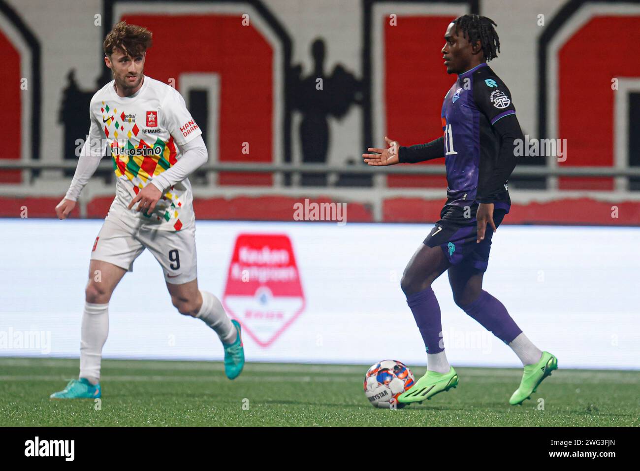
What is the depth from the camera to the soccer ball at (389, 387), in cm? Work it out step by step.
Edges: (363, 382), (415, 382)
Real size across the line of sight ≈ 26.0 cm
Apparent size = 415 - 363 = 52 px
Focal length ≈ 1880 px
Distance from the camera = focal length * real size / apparent size = 1880 * 26.0 / 52 = 940.0 cm
